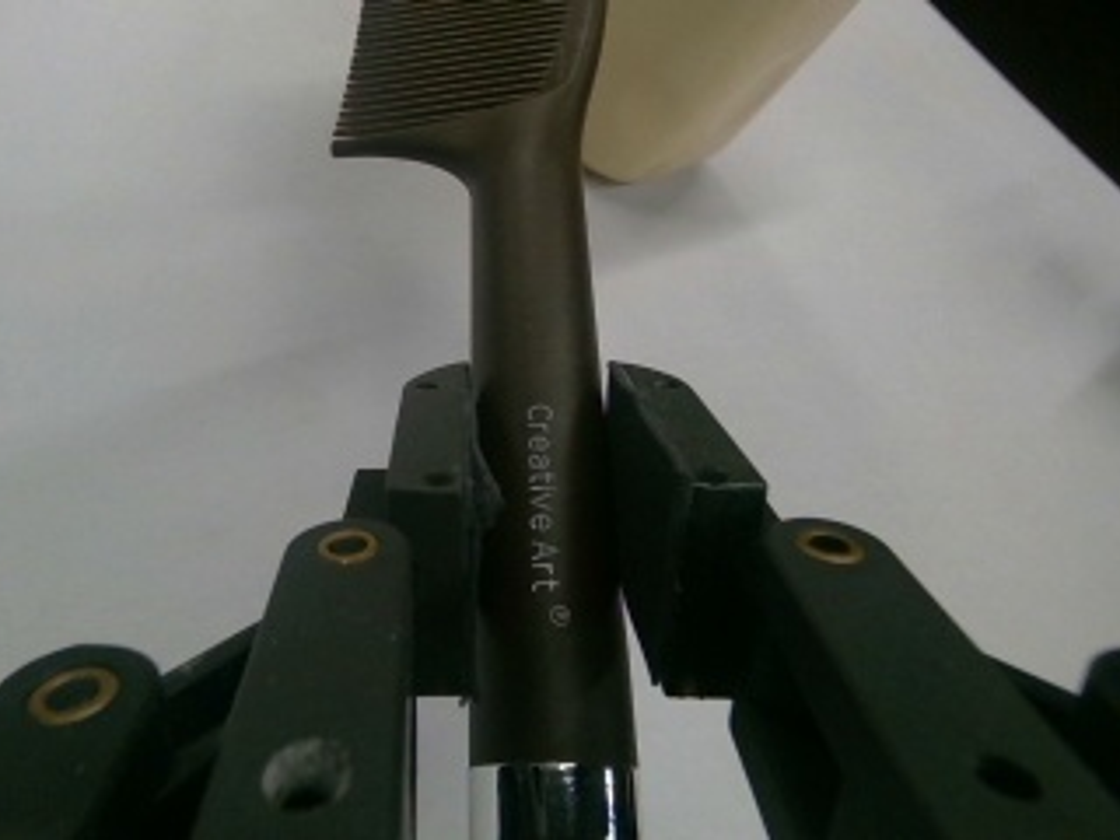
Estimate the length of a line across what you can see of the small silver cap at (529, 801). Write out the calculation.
Physical span ≈ 1.7 cm
Endpoints: (470, 801), (635, 801)
Apparent span = 635 - 470 = 165 px
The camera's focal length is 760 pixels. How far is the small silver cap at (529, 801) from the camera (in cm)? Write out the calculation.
Depth = focal length · physical span / apparent span = 760 · 1.7 / 165 = 7.8 cm
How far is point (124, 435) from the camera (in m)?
0.150
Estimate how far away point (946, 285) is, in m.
0.333
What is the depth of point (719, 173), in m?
0.299
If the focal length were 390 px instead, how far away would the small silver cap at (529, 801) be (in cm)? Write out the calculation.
Depth = focal length · physical span / apparent span = 390 · 1.7 / 165 = 4.0 cm
